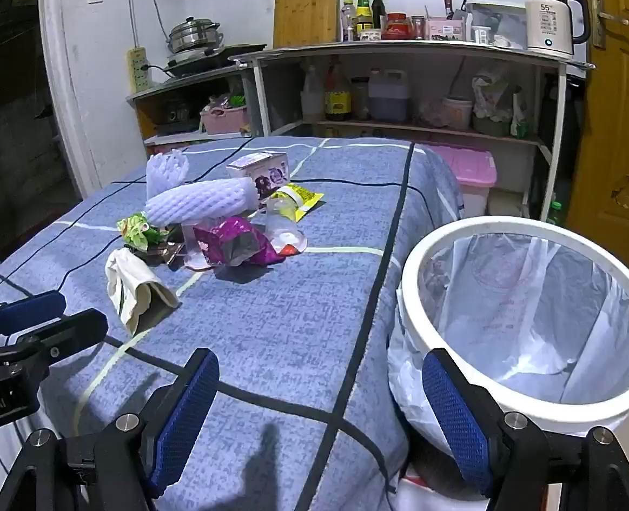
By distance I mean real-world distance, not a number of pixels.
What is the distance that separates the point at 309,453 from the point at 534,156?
1.442m

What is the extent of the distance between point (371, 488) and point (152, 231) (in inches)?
11.46

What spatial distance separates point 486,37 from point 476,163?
1.395 ft

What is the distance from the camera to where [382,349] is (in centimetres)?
22.2

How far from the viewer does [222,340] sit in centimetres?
21.7

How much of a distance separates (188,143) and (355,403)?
1.451 m

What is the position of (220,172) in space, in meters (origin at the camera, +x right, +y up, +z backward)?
(-0.154, 0.137, -0.523)

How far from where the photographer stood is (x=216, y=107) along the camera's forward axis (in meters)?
1.182

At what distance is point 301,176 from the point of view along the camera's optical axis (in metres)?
0.455

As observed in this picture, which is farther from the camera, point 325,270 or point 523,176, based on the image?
point 523,176

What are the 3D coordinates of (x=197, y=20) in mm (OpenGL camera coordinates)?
(-590, 1196, -1302)

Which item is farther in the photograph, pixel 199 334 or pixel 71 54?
pixel 71 54

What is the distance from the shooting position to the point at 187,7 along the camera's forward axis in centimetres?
140.9

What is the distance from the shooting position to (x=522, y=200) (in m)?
1.286

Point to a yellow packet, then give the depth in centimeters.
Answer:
(302, 197), 36.2 centimeters

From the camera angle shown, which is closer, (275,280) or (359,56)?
(275,280)

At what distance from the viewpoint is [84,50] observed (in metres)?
1.001

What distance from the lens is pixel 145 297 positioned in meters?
0.223
